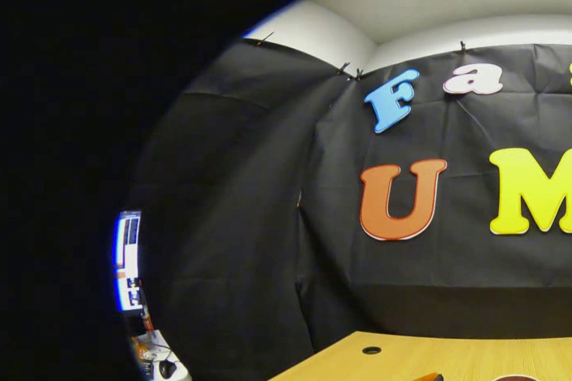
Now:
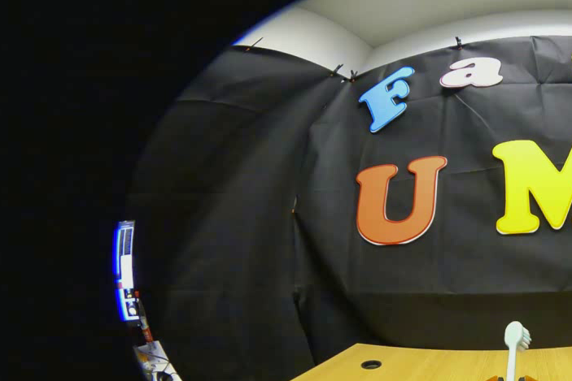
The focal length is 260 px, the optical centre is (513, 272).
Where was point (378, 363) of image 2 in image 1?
[378, 349]
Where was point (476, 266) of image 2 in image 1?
[470, 263]
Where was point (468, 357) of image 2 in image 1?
[460, 345]
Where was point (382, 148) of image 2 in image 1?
[386, 148]
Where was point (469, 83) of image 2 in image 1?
[470, 90]
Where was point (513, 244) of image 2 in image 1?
[505, 244]
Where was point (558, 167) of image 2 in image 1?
[548, 175]
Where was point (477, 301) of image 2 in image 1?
[470, 294]
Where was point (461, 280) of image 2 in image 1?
[456, 275]
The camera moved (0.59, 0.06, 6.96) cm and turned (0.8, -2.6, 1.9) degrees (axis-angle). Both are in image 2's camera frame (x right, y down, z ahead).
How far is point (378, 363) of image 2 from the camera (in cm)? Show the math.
In image 1: (378, 349)
Lens distortion: too large to triangulate
Estimated depth ~ 53.0 cm
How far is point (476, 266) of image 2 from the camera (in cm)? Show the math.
In image 1: (470, 263)
Lens distortion: small
Corrected for the turn = (470, 263) rotated by (-0.8, 2.6, -1.9) degrees = (482, 268)
Disparity in x = 482 - 476 = 6 px, too small to triangulate
Estimated depth ~ 62.9 cm
